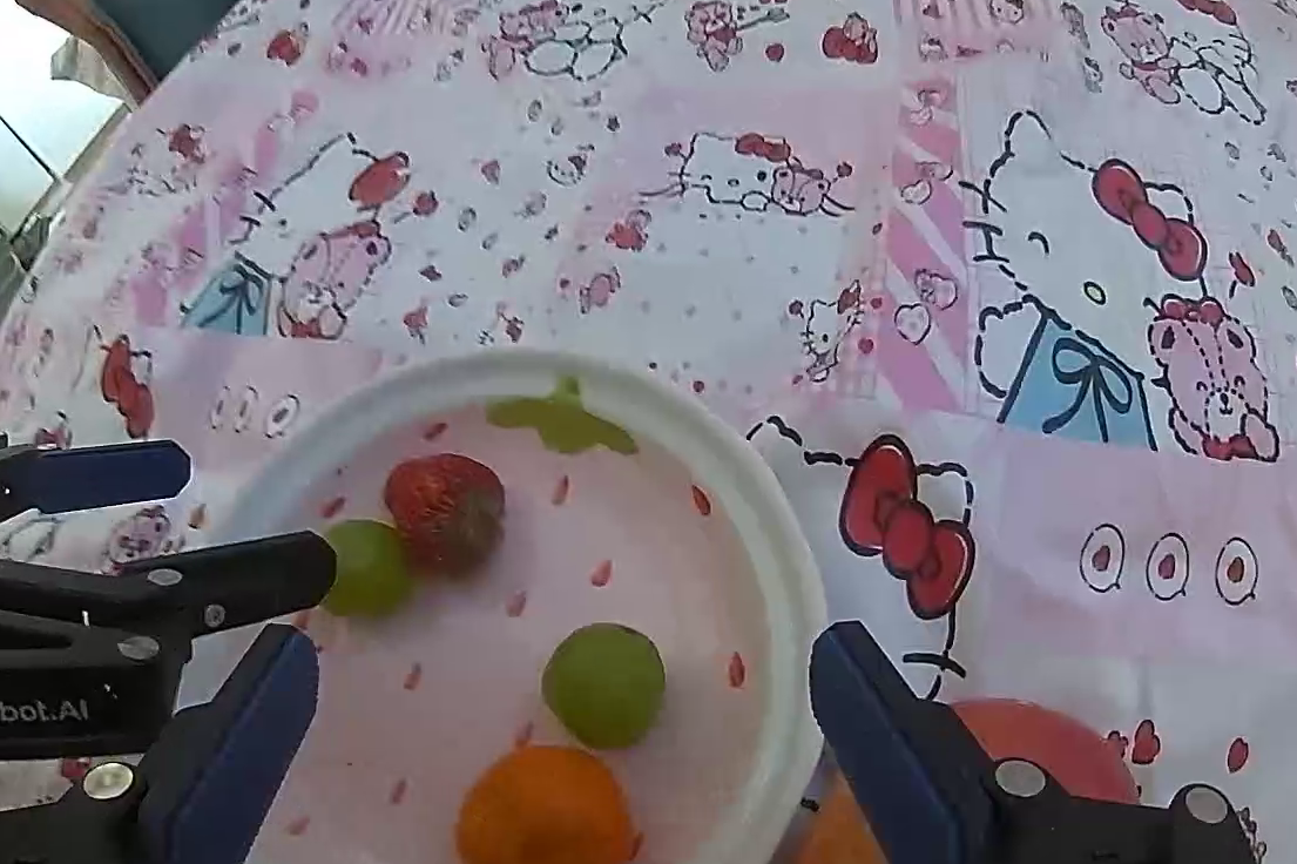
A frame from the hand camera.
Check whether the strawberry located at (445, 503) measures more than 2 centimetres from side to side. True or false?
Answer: True
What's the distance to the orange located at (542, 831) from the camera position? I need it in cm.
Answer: Estimated at 14.5 centimetres.
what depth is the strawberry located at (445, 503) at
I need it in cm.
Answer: Its depth is about 20.6 centimetres.
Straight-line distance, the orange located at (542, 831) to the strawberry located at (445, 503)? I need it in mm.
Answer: Around 97 millimetres, point to point.
